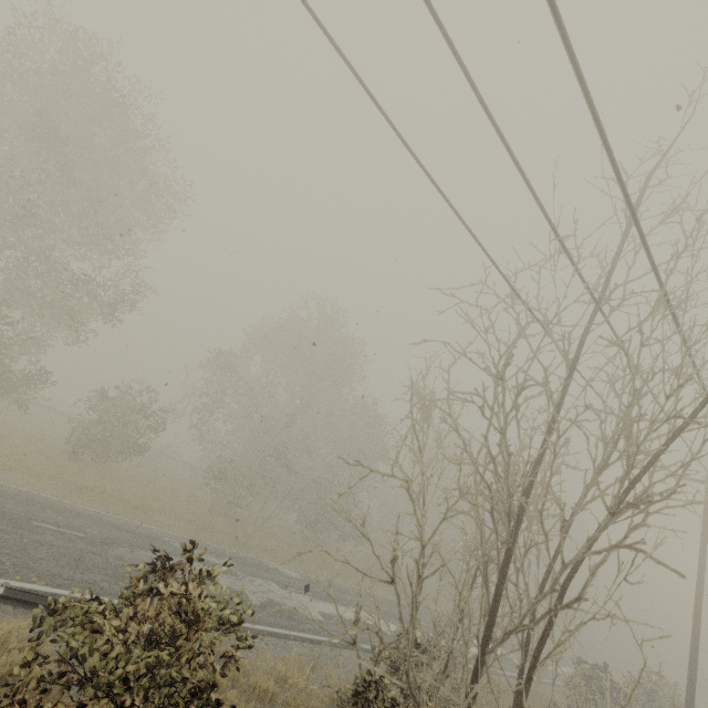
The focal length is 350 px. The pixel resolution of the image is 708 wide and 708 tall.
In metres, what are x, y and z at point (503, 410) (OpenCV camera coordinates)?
(3.06, 1.16, 7.23)

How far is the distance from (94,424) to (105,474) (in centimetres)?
323

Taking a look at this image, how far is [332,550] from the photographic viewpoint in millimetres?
31156

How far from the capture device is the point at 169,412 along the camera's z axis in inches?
890

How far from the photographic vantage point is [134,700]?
4.49m

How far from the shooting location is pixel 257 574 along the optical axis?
1584cm

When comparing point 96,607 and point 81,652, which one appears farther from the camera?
point 96,607

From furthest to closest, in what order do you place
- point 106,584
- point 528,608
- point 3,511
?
1. point 3,511
2. point 106,584
3. point 528,608

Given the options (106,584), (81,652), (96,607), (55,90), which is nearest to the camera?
(81,652)

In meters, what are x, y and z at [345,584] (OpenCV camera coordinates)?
(-0.52, 14.33, 22.00)

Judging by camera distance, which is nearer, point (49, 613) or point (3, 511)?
point (49, 613)

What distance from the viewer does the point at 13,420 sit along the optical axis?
23.8m

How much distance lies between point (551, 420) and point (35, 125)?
799 inches

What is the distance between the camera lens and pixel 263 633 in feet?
37.2

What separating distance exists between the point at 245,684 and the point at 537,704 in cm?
1696

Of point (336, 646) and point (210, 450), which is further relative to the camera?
point (210, 450)

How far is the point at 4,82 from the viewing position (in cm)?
1437

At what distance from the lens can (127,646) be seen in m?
5.09

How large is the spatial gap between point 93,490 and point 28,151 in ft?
51.9

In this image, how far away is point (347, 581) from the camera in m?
23.4

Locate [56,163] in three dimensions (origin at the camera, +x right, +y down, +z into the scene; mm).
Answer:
(-11517, -7399, 13727)

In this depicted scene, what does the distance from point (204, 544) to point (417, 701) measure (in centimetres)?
1434
